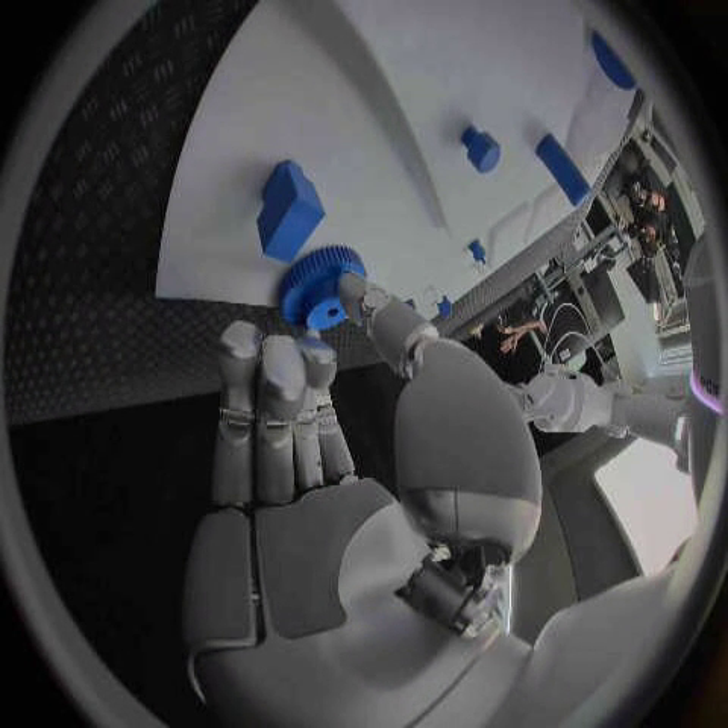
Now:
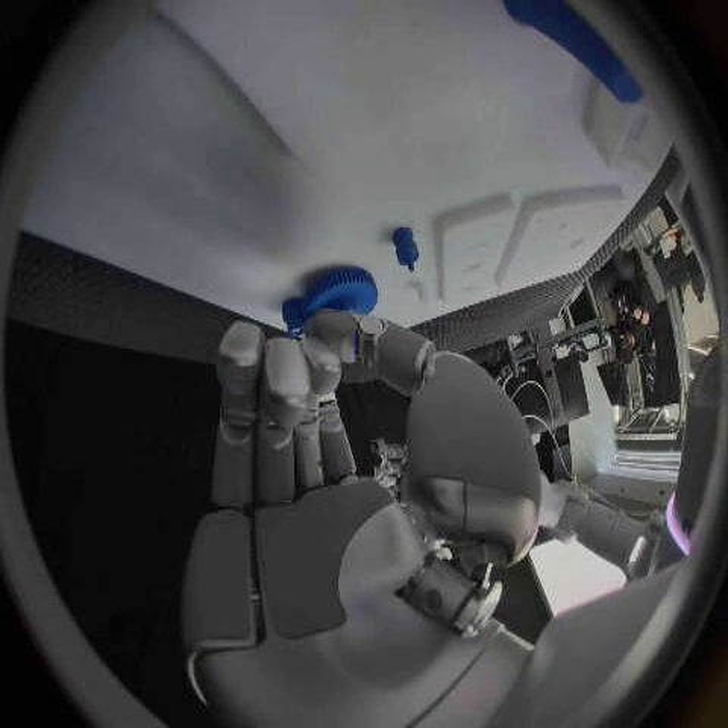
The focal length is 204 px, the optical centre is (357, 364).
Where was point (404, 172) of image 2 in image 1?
[480, 217]
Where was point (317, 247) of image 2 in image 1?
[432, 266]
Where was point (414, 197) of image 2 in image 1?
[482, 225]
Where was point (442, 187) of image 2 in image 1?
[495, 215]
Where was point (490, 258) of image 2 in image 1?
[519, 234]
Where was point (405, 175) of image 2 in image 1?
[480, 218]
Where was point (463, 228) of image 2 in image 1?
[505, 229]
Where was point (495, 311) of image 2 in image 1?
[523, 258]
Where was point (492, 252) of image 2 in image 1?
[520, 231]
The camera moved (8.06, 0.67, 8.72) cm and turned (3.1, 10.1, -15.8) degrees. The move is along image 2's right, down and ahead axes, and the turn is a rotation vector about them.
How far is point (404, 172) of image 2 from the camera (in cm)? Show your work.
Same point in image 1: (480, 217)
Lens distortion: too large to triangulate
Estimated depth ≈ 7.7 cm
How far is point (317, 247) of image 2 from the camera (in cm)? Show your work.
Same point in image 1: (432, 266)
Lens distortion: too large to triangulate
Estimated depth ≈ 11.4 cm
